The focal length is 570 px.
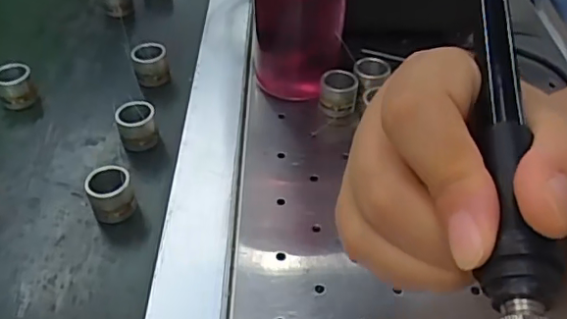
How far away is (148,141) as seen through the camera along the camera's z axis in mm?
366

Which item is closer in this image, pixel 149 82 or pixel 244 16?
pixel 149 82

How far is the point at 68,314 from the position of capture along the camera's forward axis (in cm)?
28.2

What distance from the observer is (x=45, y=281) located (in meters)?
0.293

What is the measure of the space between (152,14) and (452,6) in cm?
26.0

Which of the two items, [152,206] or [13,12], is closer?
[152,206]

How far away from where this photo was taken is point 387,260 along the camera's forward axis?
175 mm

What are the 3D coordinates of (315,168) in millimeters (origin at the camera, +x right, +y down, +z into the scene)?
(20, 5, 352)

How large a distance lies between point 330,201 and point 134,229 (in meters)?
0.113

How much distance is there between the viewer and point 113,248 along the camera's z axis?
0.313 metres

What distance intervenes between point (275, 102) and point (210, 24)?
132mm

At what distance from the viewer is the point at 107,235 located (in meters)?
0.320

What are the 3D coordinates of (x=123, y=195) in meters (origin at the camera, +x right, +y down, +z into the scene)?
(-0.089, 0.020, 0.314)

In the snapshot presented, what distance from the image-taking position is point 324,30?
0.399 meters

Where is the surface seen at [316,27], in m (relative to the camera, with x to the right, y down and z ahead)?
(0.023, -0.092, 0.400)

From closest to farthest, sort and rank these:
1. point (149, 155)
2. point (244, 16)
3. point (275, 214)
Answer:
1. point (275, 214)
2. point (149, 155)
3. point (244, 16)

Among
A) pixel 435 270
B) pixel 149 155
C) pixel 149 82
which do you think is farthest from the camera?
pixel 149 82

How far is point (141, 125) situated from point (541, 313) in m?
0.264

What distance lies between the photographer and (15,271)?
0.298 meters

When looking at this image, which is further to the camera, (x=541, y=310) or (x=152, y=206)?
(x=152, y=206)

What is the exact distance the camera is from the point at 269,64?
420 millimetres

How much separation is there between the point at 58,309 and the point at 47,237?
0.161 ft
